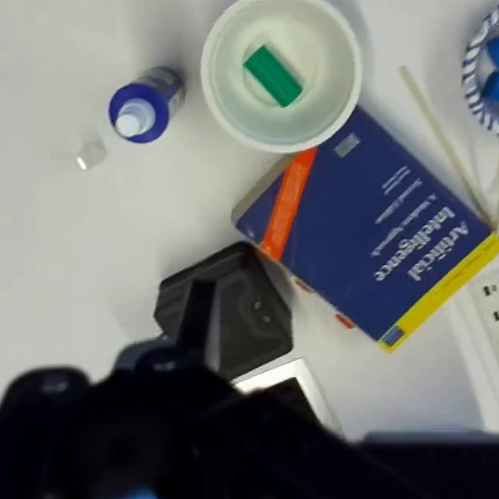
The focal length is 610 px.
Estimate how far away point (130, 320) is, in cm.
73.6
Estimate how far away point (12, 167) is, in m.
0.664
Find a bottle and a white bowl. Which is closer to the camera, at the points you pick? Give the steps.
Bottle: at (149, 99), depth ≈ 51.3 cm
White bowl: at (279, 17), depth ≈ 61.4 cm
Compare the depths: 51.3 < 61.4
Answer: bottle
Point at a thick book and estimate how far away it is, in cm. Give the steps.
Position in the image: (352, 217)
Opposite edges: (287, 157), (443, 302)
Span in pixels = √((443 − 287)² + (302 − 157)²) = 213 px
Physical span ≈ 24.3 cm
Distance from the camera = focal length × physical span ÷ span in pixels = 610 × 24.3 ÷ 213 = 69.6 cm
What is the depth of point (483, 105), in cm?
63.8
